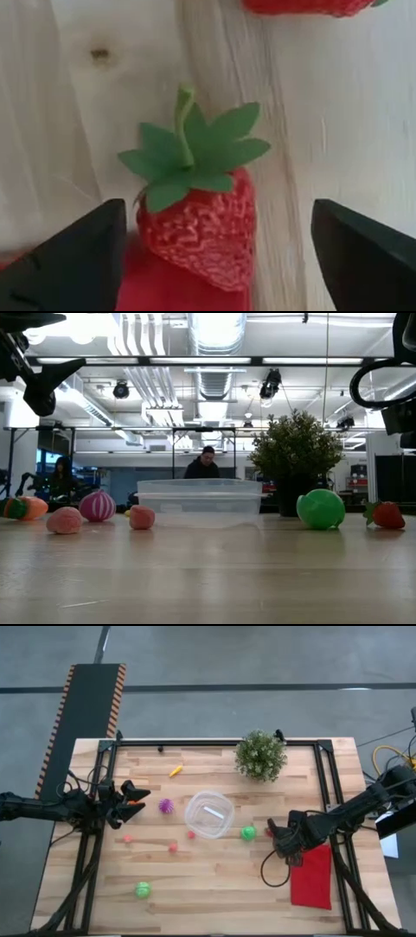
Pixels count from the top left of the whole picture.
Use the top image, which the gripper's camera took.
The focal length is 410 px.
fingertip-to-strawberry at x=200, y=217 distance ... 0.4 inches
